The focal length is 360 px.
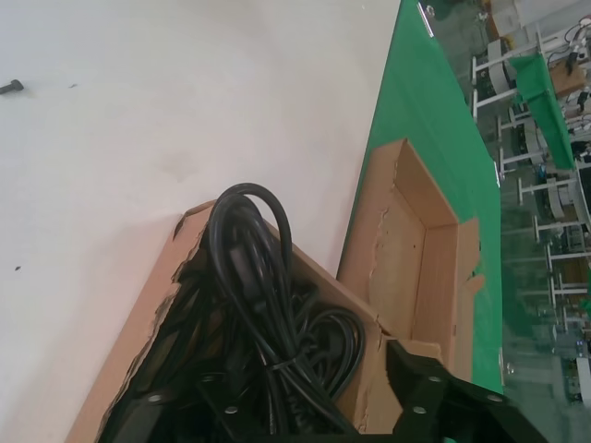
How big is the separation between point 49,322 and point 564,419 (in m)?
5.501

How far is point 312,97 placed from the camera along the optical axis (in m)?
0.397

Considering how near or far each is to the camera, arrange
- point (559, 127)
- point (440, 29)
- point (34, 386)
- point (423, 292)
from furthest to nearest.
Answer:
point (440, 29)
point (559, 127)
point (423, 292)
point (34, 386)

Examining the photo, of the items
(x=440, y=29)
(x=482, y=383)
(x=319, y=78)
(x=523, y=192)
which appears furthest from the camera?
(x=523, y=192)

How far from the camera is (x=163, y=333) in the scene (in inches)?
8.15

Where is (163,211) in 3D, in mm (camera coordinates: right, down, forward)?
(-87, -7, 236)

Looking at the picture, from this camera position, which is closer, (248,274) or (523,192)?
(248,274)

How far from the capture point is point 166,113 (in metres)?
0.251

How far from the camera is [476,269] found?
73.1cm

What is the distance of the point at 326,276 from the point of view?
267 mm

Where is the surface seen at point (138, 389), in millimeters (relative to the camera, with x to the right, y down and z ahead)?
(-84, 89, 191)

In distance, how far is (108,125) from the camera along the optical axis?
218 mm

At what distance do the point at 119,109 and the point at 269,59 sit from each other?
0.567 ft

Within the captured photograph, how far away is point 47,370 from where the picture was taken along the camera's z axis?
0.572 ft

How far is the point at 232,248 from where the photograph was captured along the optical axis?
197 millimetres

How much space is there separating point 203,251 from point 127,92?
0.114 metres

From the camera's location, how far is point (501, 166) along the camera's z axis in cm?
471.2

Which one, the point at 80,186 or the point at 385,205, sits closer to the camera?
the point at 80,186

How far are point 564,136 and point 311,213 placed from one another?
4.396 m

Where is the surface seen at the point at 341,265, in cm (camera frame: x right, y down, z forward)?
(4.6, 4.4, 38.0)

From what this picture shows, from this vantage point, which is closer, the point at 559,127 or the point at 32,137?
the point at 32,137

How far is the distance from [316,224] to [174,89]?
0.582 ft

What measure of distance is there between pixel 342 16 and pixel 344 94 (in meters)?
0.125
